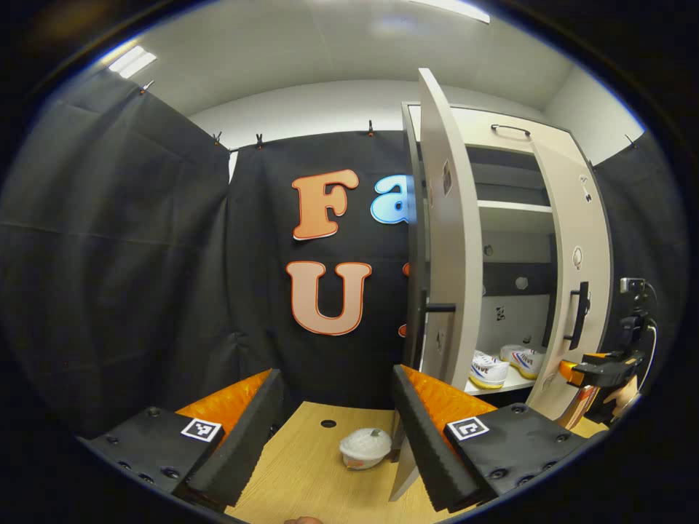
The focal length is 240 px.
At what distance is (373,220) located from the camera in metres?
0.855

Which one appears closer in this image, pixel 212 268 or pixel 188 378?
pixel 188 378

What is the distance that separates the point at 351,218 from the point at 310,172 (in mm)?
314

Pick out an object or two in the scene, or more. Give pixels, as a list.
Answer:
- white lidded bowl (365, 447)
- wooden table (307, 466)

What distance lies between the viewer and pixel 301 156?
3.110ft

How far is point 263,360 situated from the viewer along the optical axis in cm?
83.0

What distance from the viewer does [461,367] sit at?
0.583 ft

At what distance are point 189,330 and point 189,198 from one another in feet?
1.770

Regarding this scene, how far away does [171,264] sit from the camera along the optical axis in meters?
0.590

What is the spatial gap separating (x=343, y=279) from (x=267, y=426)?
0.751 m

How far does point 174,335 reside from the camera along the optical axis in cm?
55.3

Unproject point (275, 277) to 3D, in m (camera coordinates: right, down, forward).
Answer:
(-0.291, 0.070, 0.884)

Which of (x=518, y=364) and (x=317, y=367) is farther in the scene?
(x=317, y=367)

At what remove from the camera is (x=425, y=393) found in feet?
0.329

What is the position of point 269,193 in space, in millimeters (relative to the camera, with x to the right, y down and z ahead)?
(-347, -339, 933)

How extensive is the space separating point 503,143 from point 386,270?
0.613m

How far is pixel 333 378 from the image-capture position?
0.808 meters

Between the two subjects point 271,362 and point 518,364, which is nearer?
point 518,364
